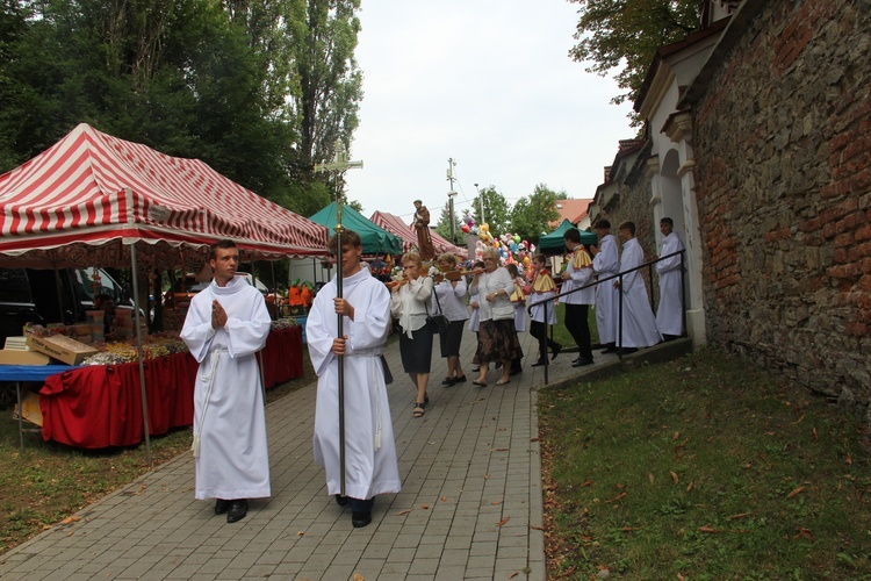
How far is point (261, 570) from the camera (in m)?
4.113
